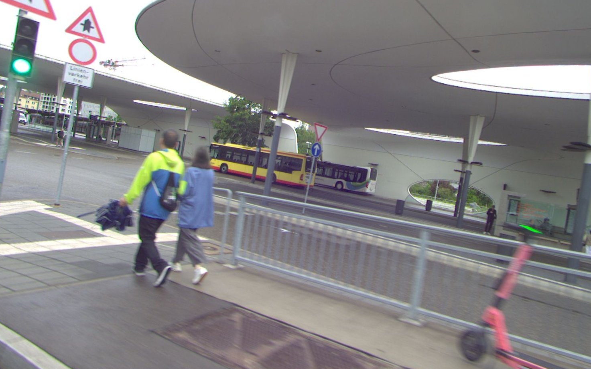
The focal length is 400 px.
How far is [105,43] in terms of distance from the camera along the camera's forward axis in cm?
938

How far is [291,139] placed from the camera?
54421mm

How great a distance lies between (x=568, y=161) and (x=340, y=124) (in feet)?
67.5

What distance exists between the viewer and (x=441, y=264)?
11.5 m

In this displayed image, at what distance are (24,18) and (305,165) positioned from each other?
30628 millimetres

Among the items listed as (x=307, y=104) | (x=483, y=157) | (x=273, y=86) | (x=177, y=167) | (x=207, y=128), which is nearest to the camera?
(x=177, y=167)

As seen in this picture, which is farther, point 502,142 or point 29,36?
point 502,142

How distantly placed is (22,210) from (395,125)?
28.3 meters

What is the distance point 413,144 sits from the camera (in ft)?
146

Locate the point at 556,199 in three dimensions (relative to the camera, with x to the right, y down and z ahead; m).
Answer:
(25.46, 1.38, 37.88)

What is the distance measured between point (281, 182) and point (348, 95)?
14576mm

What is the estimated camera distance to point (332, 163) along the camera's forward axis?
51.1 meters

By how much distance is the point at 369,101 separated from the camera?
24904 millimetres

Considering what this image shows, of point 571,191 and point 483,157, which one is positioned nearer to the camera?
point 571,191

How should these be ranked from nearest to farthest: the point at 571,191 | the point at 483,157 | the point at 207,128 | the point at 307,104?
the point at 307,104
the point at 571,191
the point at 483,157
the point at 207,128

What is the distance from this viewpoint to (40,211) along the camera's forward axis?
8.36 m

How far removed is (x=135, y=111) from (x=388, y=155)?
48.0 metres

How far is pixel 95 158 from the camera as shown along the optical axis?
1256 inches

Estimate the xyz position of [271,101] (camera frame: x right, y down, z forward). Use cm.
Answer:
(-192, -645, 3179)

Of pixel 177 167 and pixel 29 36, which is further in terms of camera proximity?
pixel 29 36

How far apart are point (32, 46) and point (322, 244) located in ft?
25.7

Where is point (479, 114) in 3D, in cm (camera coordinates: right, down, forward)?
(1064, -392, 2250)

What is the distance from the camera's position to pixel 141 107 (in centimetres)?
6444
